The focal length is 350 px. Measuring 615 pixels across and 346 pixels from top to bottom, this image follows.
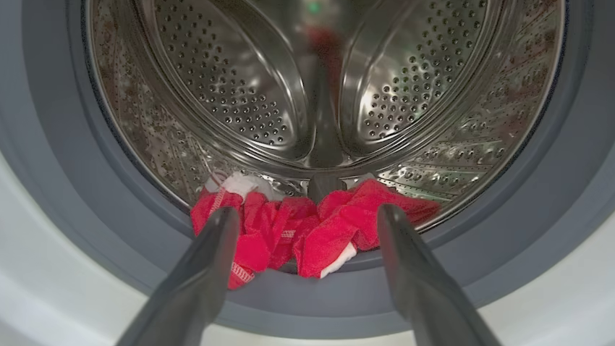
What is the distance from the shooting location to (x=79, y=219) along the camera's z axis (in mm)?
200

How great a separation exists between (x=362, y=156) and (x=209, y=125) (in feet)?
0.827

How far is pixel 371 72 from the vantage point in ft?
1.653

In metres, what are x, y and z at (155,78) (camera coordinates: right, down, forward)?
(-0.222, -0.137, 0.513)

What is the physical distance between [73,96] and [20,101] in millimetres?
38

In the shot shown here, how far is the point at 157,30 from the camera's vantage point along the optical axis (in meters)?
0.498

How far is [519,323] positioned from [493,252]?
71 millimetres

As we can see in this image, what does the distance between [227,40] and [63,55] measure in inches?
13.54

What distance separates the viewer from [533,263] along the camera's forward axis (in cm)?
21.4

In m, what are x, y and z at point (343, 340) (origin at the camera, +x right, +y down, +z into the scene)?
(0.028, 0.130, 0.267)

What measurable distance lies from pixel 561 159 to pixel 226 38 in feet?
1.430

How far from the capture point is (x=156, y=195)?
0.895 ft

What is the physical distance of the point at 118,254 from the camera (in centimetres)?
21.7

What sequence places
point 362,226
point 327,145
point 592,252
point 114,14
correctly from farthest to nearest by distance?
point 327,145
point 114,14
point 362,226
point 592,252

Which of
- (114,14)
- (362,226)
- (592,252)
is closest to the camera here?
(592,252)

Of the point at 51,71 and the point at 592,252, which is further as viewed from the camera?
the point at 592,252

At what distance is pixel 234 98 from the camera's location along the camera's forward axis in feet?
1.789

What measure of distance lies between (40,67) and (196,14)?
14.26 inches

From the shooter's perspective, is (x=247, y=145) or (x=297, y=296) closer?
(x=297, y=296)

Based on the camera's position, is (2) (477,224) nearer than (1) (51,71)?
No

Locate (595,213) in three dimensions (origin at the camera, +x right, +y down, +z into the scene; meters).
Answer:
(0.161, 0.023, 0.192)

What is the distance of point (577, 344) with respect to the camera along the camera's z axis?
9.59 inches

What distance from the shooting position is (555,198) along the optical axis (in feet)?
0.669
